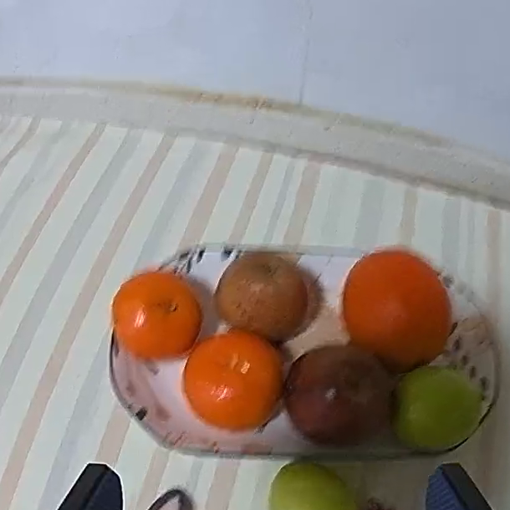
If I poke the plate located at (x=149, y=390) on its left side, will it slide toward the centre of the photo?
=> Yes.
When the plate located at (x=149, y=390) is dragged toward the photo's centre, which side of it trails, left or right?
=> Left.
